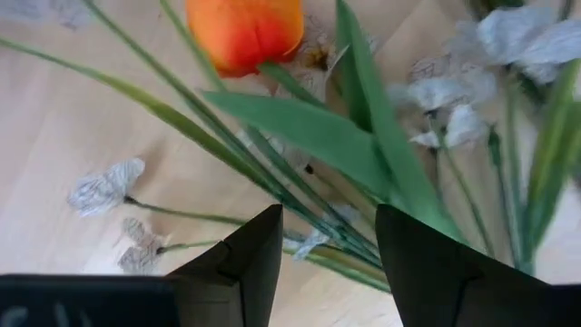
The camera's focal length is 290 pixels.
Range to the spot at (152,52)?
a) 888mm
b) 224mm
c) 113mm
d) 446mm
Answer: c
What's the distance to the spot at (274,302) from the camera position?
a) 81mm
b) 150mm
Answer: b
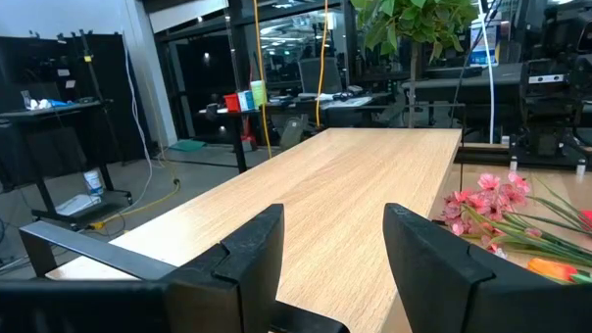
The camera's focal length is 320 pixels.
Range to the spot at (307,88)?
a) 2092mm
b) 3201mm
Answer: b
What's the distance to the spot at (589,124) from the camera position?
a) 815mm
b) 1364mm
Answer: a
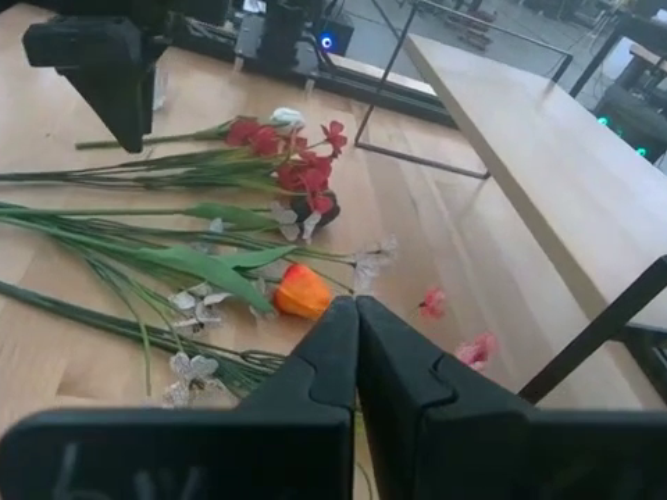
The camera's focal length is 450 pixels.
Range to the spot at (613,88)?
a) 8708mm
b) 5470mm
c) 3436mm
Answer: c
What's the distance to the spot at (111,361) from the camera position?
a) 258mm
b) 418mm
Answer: a
